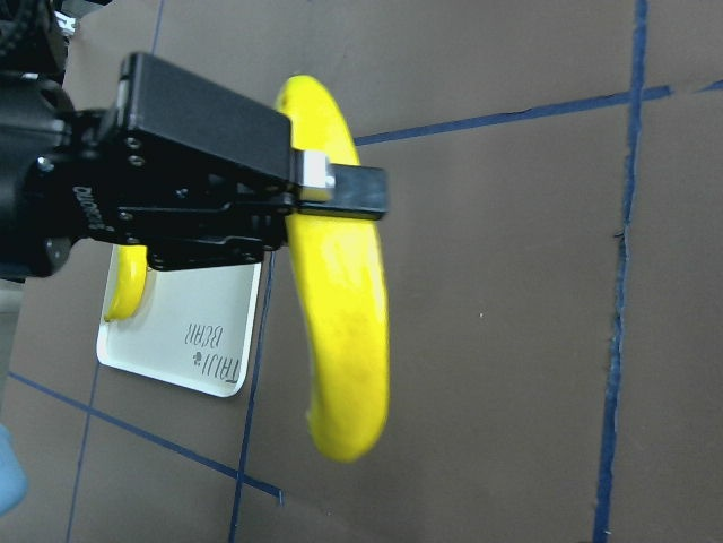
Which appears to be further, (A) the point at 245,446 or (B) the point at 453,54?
(A) the point at 245,446

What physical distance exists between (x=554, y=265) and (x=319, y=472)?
31.9 centimetres

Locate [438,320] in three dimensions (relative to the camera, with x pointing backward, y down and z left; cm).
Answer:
(-48.8, 4.8, -7.1)

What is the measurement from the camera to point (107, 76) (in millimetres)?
1040

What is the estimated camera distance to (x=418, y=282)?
20.05 inches

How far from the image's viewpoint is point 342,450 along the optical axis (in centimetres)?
26.0

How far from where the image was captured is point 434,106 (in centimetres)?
53.1

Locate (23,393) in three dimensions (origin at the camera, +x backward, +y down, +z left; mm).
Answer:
(-1047, 248, 684)

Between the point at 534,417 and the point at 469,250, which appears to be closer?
the point at 534,417

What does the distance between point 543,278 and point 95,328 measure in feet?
2.552

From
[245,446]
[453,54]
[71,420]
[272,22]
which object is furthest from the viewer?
[71,420]

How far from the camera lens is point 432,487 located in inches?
18.32

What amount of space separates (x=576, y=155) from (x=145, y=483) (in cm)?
69.6

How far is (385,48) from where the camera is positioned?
1.918ft

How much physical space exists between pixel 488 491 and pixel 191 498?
0.416 m

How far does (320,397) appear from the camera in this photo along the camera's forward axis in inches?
9.81

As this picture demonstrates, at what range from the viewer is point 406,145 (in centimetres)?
54.5

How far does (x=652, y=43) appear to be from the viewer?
40.9 centimetres

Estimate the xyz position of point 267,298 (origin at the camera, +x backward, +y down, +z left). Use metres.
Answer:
(-0.641, 0.035, 0.118)

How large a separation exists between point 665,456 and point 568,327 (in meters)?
0.110

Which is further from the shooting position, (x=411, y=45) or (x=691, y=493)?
(x=411, y=45)

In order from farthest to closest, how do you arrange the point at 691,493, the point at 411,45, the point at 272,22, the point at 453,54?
the point at 272,22 → the point at 411,45 → the point at 453,54 → the point at 691,493

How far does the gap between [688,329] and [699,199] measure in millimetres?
93
